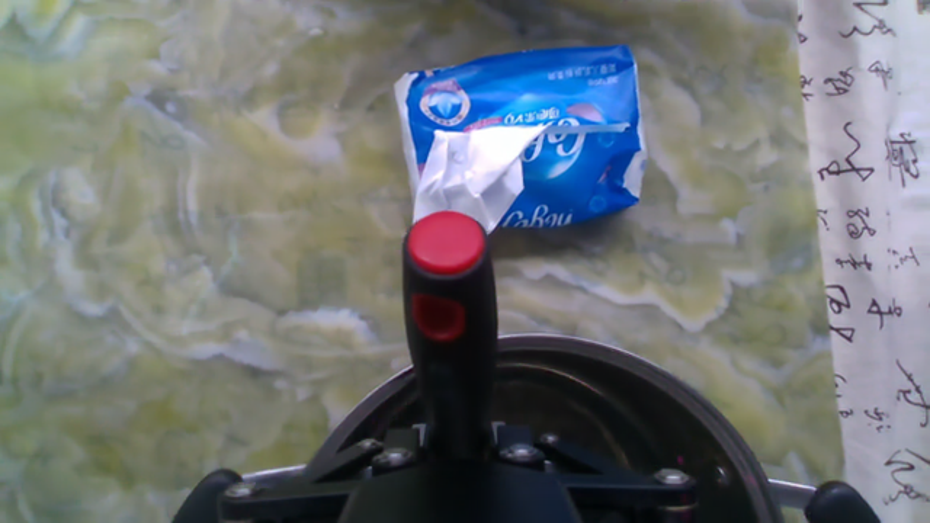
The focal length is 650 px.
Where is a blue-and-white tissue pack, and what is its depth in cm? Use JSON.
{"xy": [525, 143], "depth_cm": 38.2}
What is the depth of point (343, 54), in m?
0.426
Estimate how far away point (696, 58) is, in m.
0.442
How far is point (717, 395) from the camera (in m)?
0.434
